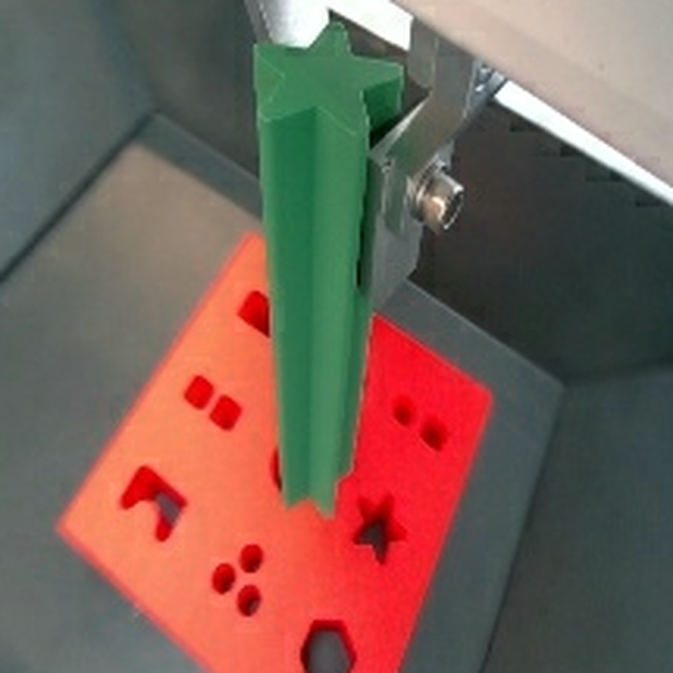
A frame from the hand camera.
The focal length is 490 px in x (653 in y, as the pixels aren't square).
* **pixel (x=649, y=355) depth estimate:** 39 centimetres
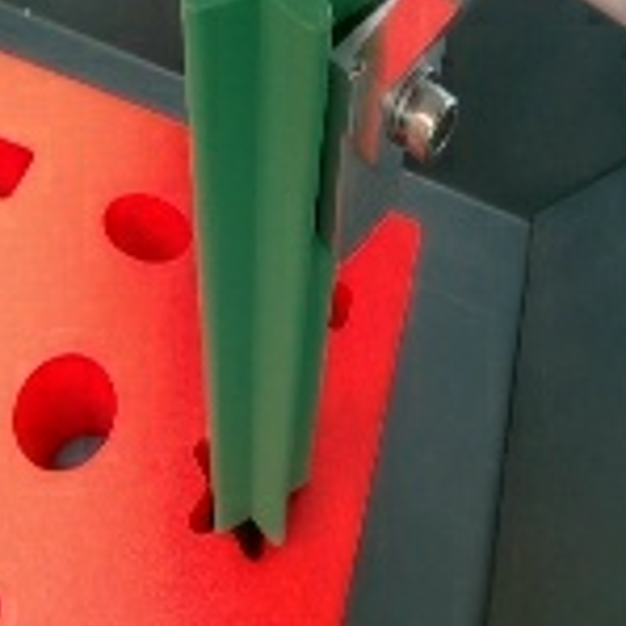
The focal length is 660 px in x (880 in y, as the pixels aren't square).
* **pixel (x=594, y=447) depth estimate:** 27 centimetres
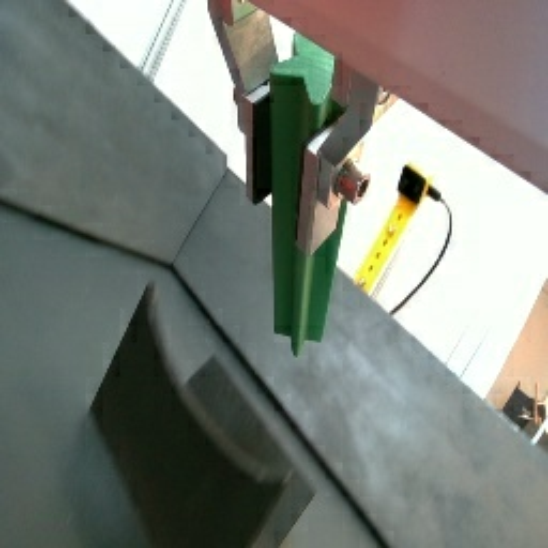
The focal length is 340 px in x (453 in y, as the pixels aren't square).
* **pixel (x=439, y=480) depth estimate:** 36 centimetres
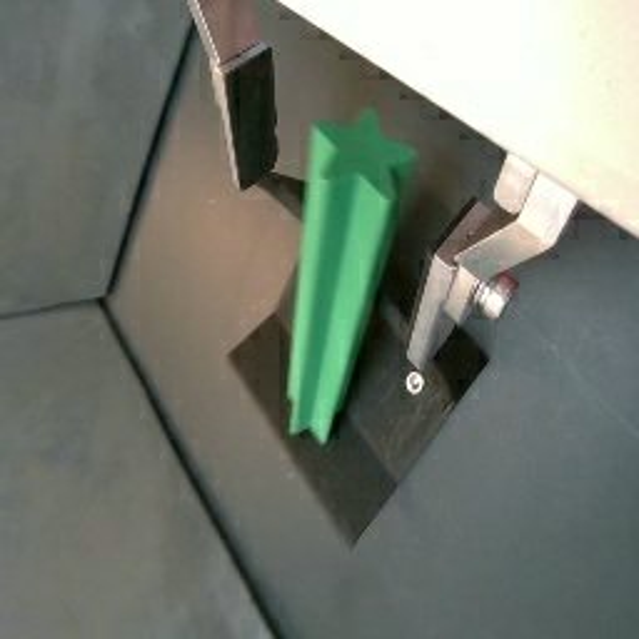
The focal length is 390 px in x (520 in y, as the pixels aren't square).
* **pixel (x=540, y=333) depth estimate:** 19 centimetres
